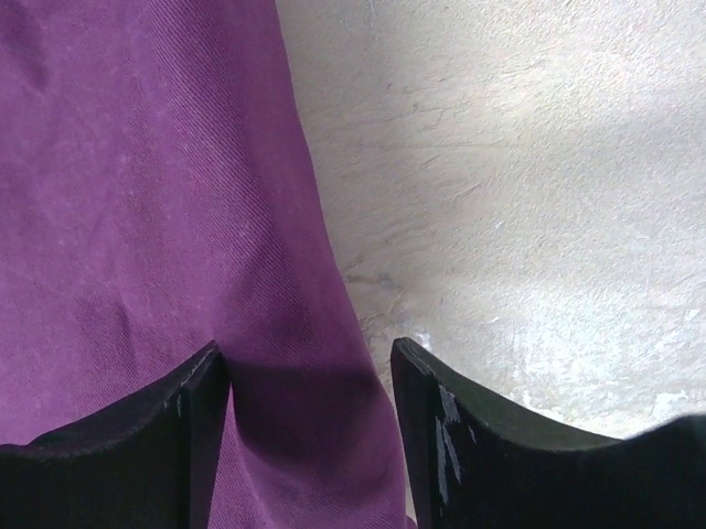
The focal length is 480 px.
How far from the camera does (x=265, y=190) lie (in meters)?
0.12

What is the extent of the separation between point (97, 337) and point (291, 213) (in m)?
0.12

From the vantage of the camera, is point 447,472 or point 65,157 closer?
point 447,472

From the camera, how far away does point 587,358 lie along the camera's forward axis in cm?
18.0

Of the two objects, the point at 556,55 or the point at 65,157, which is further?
the point at 65,157

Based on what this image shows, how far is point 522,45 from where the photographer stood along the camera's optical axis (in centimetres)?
15.8

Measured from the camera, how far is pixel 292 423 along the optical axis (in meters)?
0.13

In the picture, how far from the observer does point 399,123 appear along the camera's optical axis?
170 mm

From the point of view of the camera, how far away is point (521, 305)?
0.587 feet

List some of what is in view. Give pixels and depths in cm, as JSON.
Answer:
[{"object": "cloth", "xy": [62, 220], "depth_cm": 18.5}]

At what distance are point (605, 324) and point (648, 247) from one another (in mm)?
30

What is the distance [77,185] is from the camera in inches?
7.08

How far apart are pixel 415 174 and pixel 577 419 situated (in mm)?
111

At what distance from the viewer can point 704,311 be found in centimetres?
17.0

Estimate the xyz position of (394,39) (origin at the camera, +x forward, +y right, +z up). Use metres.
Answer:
(0.163, 0.014, 0.076)

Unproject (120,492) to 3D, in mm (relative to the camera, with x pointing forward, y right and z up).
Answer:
(60, -30, -30)

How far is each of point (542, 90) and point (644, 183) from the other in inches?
1.78
